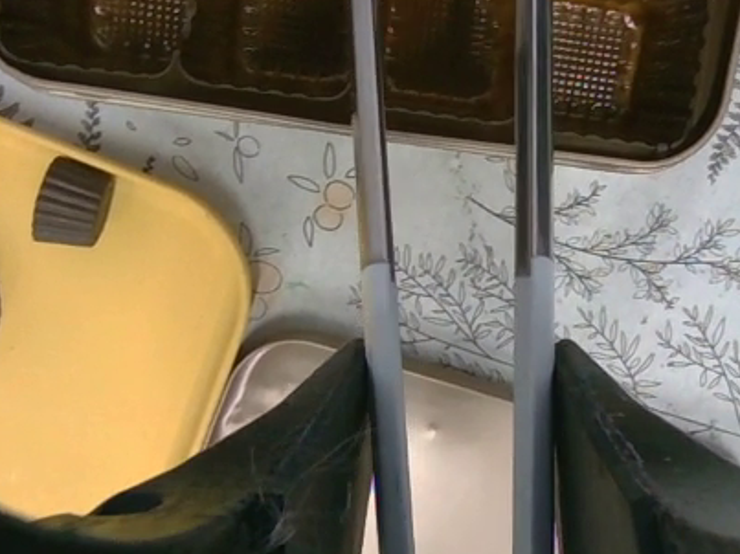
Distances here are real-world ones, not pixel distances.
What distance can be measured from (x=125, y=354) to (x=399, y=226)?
9.7cm

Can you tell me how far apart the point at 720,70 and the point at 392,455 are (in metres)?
0.127

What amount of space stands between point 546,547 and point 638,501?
0.057 metres

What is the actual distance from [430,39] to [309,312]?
0.310 feet

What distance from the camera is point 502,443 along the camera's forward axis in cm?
26.8

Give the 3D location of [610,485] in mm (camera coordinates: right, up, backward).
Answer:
(25, -22, -80)

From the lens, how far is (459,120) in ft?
0.645

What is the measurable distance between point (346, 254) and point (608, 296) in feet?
0.286

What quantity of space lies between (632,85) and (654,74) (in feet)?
0.052

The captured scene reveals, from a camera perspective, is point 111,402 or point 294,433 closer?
point 294,433

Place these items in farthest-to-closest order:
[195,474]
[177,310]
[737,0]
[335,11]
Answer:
1. [177,310]
2. [335,11]
3. [737,0]
4. [195,474]

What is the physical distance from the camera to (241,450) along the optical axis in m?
0.094

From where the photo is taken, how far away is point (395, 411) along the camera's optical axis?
13.0 centimetres

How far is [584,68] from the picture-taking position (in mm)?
235

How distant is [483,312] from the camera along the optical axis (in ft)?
0.850

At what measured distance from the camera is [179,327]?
263 mm

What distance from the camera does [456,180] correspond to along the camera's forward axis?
250 millimetres

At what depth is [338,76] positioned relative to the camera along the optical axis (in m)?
0.239

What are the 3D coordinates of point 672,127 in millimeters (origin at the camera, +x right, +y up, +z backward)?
(78, 38, -195)

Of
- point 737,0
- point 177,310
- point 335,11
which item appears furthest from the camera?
point 177,310

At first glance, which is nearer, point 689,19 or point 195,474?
point 195,474

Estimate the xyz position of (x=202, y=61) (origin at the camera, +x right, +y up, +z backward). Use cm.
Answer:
(-4.3, 5.6, -21.3)

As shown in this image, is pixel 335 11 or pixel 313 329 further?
pixel 313 329
